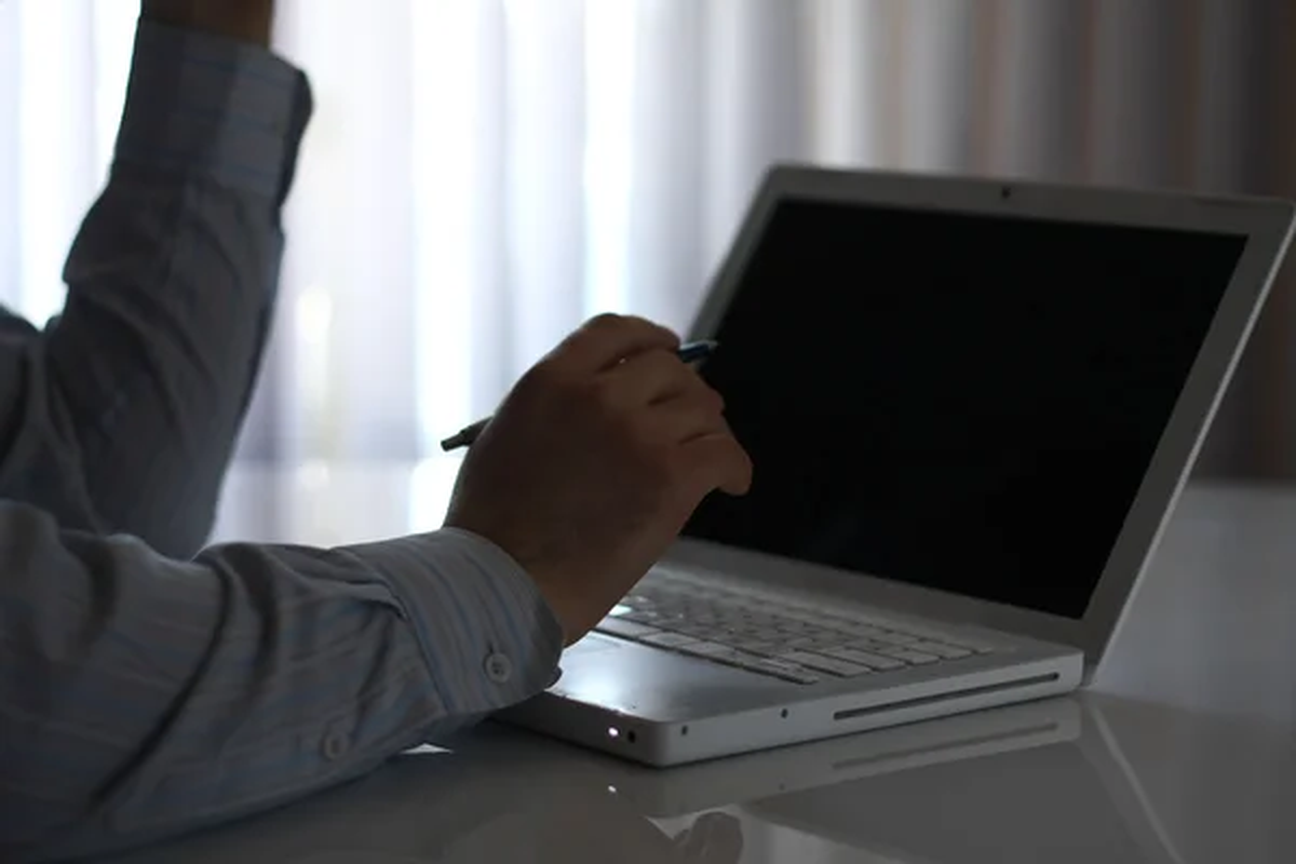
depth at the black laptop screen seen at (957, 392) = 1.396 m
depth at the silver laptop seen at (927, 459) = 1.385 m
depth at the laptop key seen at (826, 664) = 1.208 m
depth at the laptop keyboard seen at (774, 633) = 1.259 m
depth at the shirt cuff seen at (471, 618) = 1.107 m
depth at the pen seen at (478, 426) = 1.251 m
